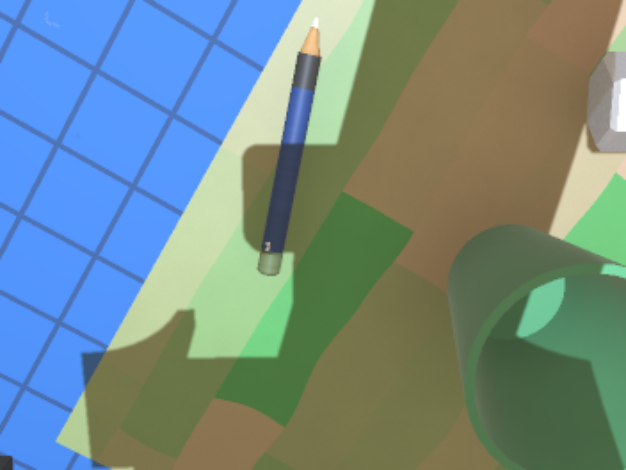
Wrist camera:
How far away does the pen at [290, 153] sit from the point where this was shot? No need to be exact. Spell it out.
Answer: thirty-three centimetres
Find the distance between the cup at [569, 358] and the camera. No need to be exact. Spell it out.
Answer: thirty-three centimetres
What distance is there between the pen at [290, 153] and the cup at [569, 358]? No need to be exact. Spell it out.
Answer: thirteen centimetres
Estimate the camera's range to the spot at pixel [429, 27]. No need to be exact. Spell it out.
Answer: thirty-three centimetres
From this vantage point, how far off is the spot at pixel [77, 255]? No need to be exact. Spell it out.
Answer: thirty-five centimetres
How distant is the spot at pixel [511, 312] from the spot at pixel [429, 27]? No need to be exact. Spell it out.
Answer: twelve centimetres
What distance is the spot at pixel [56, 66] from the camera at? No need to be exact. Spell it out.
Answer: thirty-four centimetres
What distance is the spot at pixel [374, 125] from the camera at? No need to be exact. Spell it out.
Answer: thirty-four centimetres
